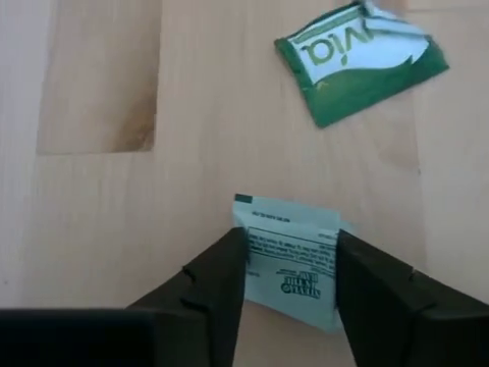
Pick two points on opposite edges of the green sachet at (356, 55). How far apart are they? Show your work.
Actual span ≈ 4.2 cm
Opposite edges: (297, 83), (416, 27)
Apparent span = √((416 - 297)² + (83 - 27)²) = 132 px
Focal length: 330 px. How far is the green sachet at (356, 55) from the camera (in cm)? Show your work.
Depth = focal length · actual span / apparent span = 330 · 4.2 / 132 = 10.5 cm
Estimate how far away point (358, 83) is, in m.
0.10
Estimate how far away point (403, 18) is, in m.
0.10
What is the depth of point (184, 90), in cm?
9.9
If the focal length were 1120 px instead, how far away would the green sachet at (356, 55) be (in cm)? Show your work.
Depth = focal length · actual span / apparent span = 1120 · 4.2 / 132 = 35.6 cm
